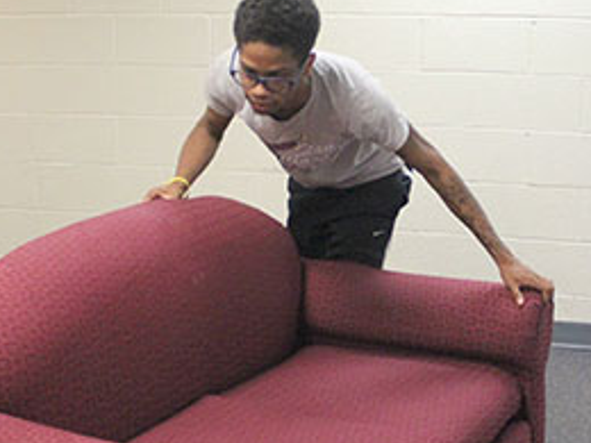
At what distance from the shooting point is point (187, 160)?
2909mm

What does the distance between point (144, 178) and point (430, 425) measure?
8.54ft

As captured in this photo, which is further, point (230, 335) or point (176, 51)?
point (176, 51)

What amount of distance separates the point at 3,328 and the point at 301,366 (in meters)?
0.88

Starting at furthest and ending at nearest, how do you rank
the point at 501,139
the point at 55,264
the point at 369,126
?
the point at 501,139
the point at 369,126
the point at 55,264

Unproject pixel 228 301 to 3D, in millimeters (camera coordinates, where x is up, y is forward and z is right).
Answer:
(-177, 2583, -149)

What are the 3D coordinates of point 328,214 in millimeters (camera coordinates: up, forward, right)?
(18, 3007, 86)

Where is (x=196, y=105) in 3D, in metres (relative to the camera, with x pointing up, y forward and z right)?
(0.46, 4.59, -0.39)

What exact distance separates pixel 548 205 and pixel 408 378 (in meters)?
1.81

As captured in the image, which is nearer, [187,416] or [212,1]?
[187,416]

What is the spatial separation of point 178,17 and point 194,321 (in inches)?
92.0

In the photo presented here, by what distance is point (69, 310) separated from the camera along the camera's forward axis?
215 centimetres

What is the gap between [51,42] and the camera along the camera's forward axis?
15.6 ft

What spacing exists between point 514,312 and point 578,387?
52.4 inches

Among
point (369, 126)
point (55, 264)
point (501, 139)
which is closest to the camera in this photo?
point (55, 264)

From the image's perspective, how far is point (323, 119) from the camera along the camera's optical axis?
2.69m

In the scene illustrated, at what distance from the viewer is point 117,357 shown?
7.28 ft

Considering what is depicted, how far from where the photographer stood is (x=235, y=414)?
239 cm

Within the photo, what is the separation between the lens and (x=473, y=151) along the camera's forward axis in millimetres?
4303

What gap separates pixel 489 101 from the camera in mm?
4250

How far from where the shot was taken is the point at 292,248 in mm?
2903

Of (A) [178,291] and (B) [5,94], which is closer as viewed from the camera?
(A) [178,291]

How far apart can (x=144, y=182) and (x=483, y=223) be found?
221 cm
